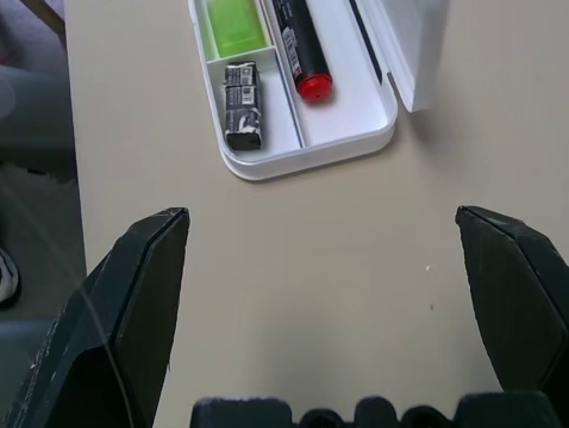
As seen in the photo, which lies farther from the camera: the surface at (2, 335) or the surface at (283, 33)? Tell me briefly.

I think the surface at (2, 335).

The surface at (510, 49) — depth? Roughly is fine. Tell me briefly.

About 0.24 m.

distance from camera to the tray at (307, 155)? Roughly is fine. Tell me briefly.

Approximately 0.22 m.

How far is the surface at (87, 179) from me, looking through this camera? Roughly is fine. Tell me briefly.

It's roughly 0.23 m from the lens.

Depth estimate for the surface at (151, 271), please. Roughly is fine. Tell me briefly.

About 0.09 m from the camera.

